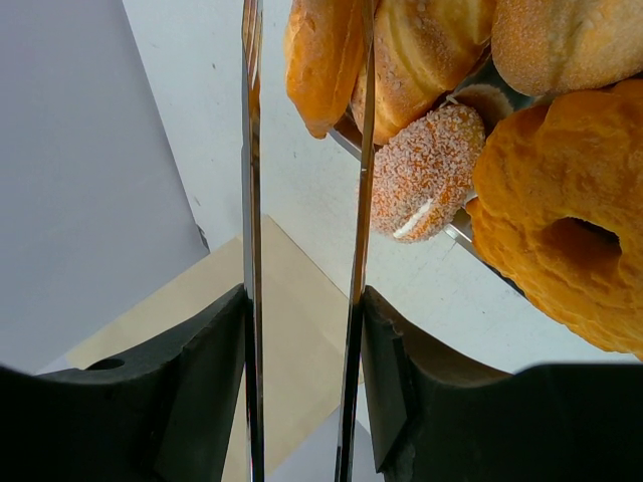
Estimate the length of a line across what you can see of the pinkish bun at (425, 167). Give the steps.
Physical size ≈ 8.1 cm
Endpoints: (411, 242), (437, 108)
Apparent size = sqrt((437 - 411)^2 + (242 - 108)^2) = 136 px
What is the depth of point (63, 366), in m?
1.001
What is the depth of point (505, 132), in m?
0.174
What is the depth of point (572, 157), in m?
0.146
